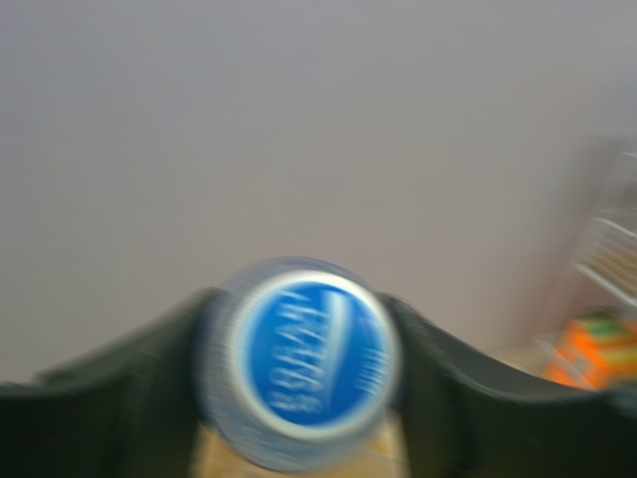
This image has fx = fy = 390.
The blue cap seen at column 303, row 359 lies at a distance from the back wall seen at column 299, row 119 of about 32.7 centimeters.
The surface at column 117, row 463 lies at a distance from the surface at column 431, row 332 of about 7.8 centimeters.
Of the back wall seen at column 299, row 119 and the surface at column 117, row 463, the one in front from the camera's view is the surface at column 117, row 463.
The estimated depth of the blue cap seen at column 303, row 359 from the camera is 9.6 centimeters.
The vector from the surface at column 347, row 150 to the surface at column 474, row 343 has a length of 44.8 centimeters.
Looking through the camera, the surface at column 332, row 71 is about 37.2 centimeters away.
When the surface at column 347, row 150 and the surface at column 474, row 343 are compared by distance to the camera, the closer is the surface at column 347, row 150.
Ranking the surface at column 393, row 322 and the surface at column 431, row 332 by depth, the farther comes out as the surface at column 393, row 322.
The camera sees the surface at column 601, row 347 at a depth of 56.4 centimeters.
